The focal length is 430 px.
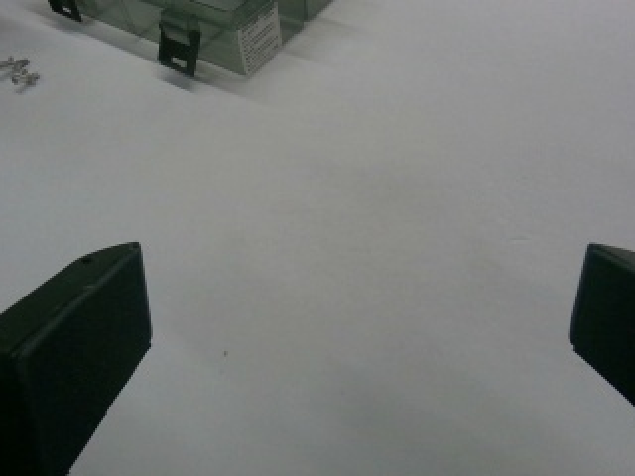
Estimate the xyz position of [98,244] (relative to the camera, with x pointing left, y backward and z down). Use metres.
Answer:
(0.102, -0.201, 0.003)

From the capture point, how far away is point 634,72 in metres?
0.240

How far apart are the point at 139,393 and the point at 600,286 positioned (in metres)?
0.154

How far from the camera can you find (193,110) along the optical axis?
0.246 m

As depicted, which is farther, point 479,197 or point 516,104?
point 516,104

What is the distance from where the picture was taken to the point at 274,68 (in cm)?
26.0

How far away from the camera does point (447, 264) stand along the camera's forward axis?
0.602 feet

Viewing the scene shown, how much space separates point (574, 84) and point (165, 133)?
0.228 m

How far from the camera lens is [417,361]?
0.163m

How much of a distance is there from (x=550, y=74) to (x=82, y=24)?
0.308 m

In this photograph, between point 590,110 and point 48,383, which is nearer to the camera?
point 48,383

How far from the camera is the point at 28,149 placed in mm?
237

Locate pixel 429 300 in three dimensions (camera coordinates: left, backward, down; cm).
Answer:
(-4.6, -17.6, 2.5)

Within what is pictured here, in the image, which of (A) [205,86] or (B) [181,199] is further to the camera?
(A) [205,86]

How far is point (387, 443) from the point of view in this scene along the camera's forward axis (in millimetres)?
149

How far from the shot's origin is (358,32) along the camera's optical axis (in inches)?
10.82

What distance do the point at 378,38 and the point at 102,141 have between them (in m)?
0.176
